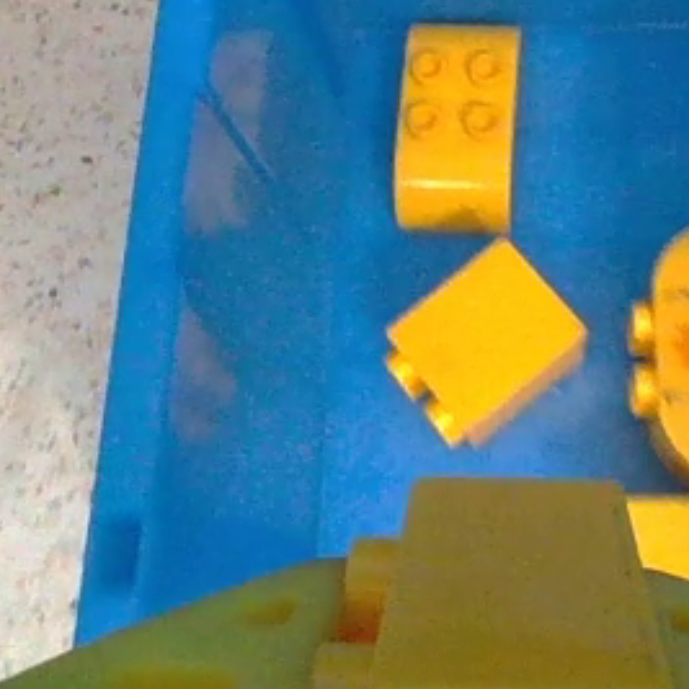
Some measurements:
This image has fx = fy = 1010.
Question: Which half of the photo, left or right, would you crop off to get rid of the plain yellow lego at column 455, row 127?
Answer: right

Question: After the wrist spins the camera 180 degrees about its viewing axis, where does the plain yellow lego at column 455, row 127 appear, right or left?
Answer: left

